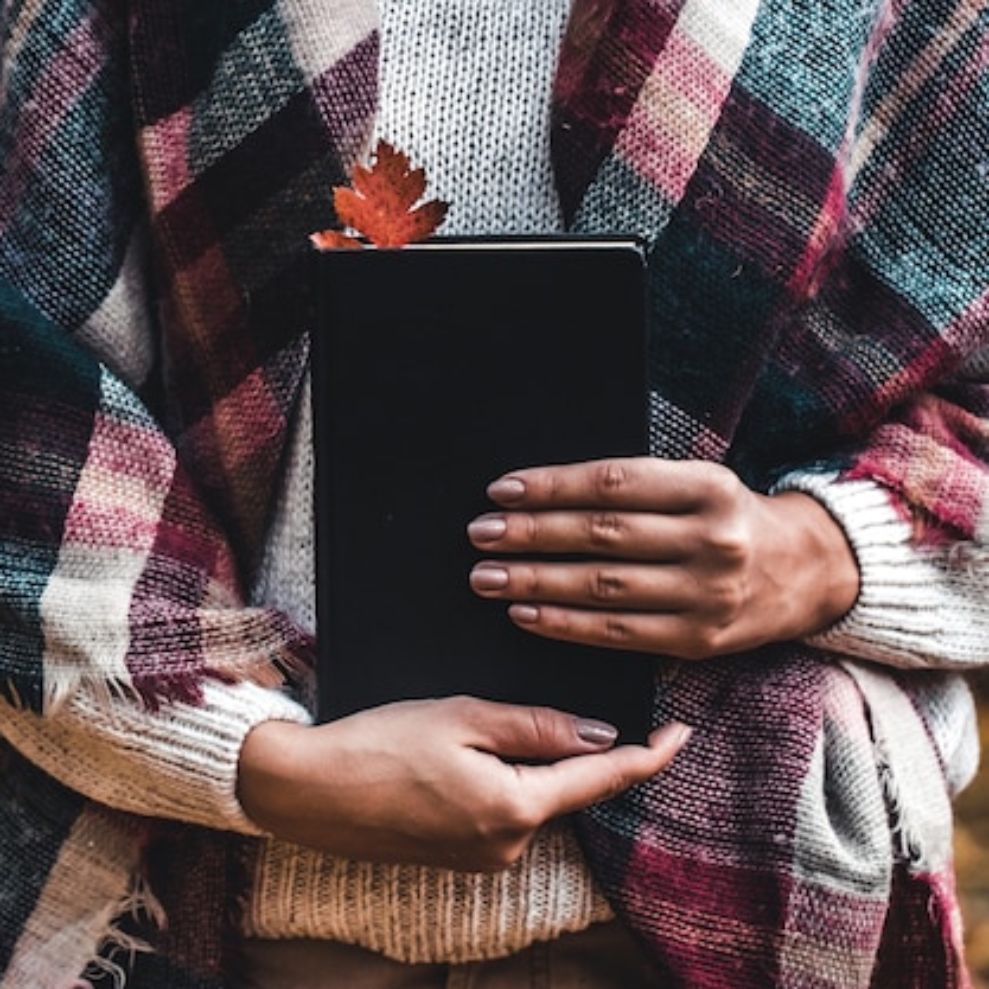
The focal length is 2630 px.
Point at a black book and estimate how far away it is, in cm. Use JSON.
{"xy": [442, 442], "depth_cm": 106.1}
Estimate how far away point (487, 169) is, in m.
1.145
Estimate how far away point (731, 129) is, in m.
1.111
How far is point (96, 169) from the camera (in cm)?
115.6
